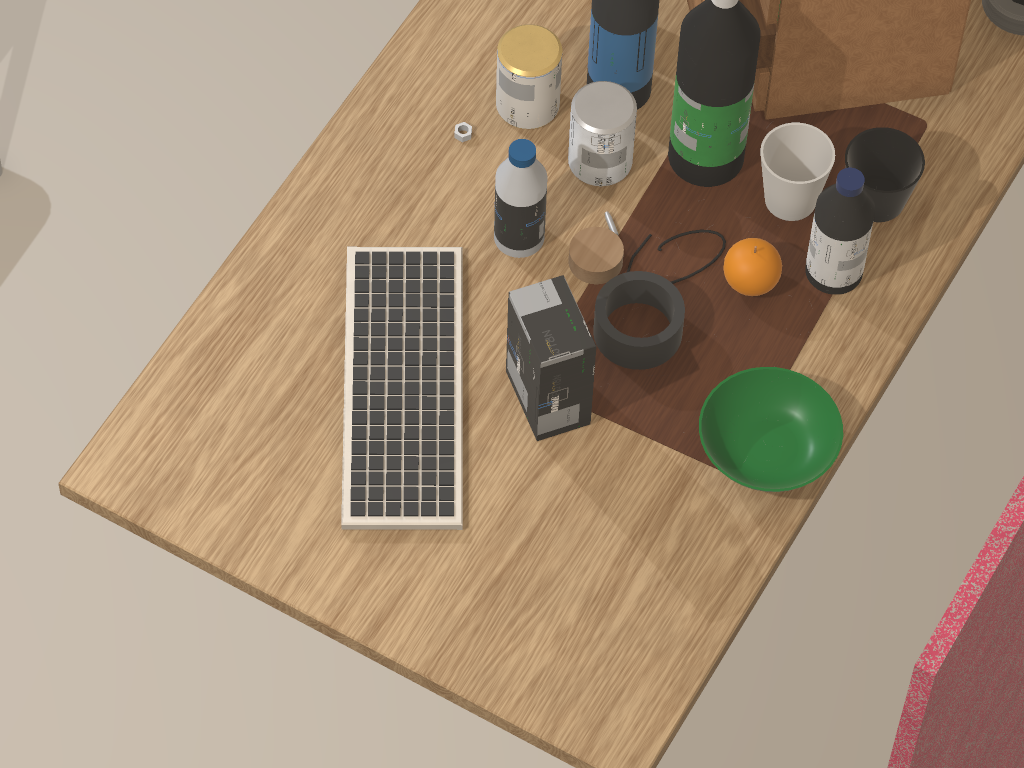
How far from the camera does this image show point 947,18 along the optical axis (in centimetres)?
385.1

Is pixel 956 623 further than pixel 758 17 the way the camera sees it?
No

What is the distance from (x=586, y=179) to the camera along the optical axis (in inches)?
153.35

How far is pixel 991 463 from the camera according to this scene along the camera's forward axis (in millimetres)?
4791

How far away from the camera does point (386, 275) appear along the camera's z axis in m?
3.819

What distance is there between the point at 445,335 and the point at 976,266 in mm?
1408

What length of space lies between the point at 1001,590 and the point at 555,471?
0.690 metres

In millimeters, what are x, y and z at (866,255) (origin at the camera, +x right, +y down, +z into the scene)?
(396, -143, 3804)

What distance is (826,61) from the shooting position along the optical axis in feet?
12.729

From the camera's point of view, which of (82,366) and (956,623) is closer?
(956,623)

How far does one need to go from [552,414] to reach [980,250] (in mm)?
1458

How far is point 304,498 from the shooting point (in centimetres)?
368.4

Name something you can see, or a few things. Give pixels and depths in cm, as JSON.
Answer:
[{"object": "keyboard", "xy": [403, 389], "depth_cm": 374.2}]

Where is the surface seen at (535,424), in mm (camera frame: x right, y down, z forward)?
(26, 44, 3705)

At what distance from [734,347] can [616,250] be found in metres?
0.173

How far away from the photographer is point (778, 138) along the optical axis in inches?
151.57

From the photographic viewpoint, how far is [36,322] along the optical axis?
4.882m
